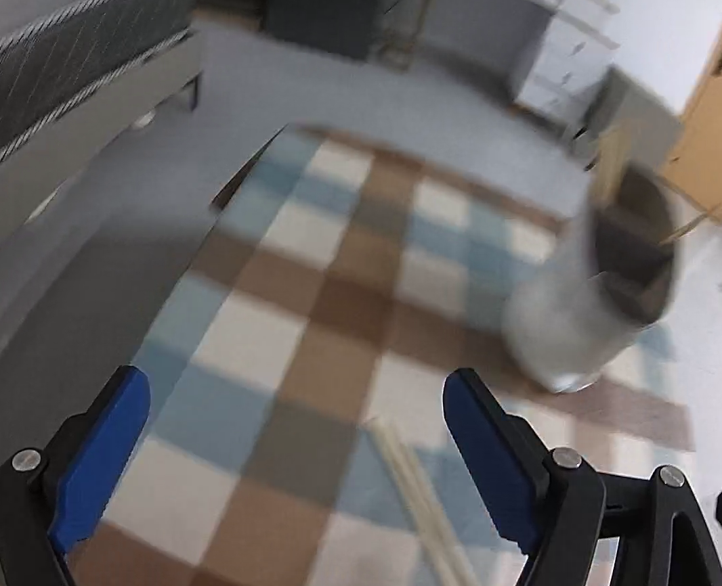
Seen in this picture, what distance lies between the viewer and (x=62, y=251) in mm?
653

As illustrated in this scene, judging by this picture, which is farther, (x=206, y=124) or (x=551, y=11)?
(x=551, y=11)

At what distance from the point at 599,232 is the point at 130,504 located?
37.5cm

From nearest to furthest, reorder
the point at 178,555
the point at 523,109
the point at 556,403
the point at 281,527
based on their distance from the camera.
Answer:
the point at 178,555 → the point at 281,527 → the point at 556,403 → the point at 523,109

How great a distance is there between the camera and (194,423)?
0.24 meters

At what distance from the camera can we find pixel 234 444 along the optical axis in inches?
9.63

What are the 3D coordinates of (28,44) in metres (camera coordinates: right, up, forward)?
(-0.472, 0.364, 0.381)

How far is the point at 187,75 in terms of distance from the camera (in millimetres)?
920

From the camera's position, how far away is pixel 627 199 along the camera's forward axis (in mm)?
299

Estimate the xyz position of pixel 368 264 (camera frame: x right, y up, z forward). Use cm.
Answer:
(0.7, 2.5, 37.6)

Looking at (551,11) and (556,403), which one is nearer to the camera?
(556,403)

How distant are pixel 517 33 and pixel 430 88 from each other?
739 mm

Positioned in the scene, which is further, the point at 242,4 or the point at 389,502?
the point at 242,4

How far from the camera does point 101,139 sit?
67.5cm

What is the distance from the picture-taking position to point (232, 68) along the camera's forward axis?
130.1 cm

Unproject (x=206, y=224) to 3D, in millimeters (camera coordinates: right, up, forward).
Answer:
(-315, 139, 810)

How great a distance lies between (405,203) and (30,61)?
0.59m

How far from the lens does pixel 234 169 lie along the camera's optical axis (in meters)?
0.95

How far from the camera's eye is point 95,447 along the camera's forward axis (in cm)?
7.1

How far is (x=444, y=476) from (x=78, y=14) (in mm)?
807

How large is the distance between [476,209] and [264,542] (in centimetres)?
41.8

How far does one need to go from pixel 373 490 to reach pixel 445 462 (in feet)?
0.19

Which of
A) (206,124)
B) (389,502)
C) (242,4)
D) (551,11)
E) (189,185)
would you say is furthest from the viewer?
(242,4)
